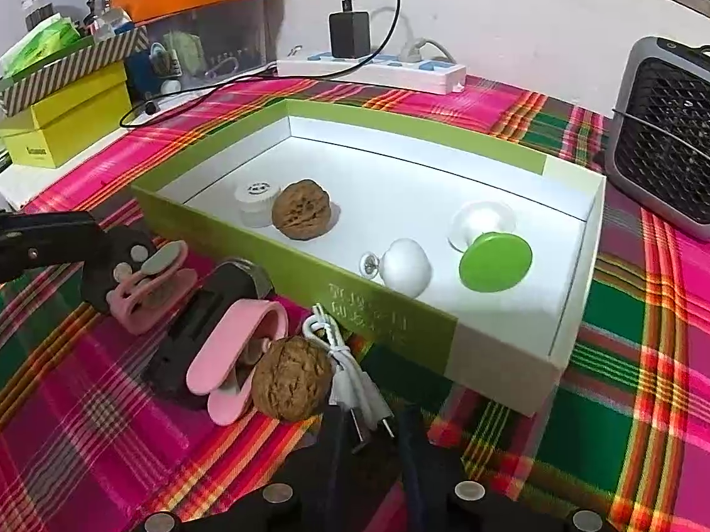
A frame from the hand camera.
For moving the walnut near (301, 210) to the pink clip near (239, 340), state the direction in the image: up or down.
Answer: Down.
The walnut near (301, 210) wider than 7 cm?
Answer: No.
